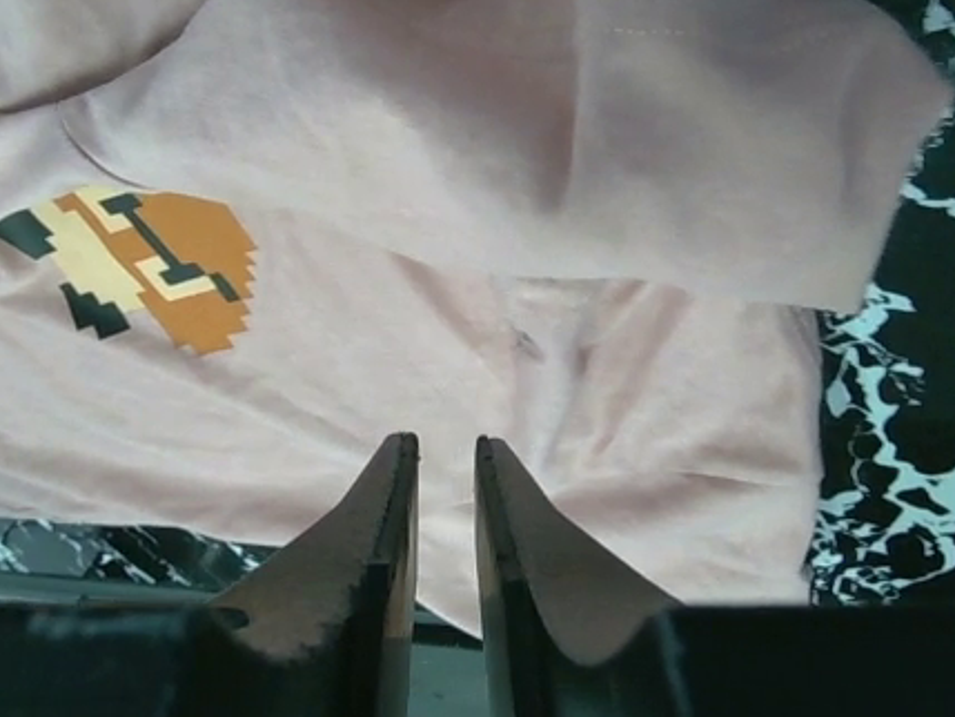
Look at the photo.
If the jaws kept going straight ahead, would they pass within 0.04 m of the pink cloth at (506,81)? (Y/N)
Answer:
Y
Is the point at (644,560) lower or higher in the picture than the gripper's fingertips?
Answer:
Lower
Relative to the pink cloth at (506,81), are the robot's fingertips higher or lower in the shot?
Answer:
Lower
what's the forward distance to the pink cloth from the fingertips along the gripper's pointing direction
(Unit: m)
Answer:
Roughly 0.079 m
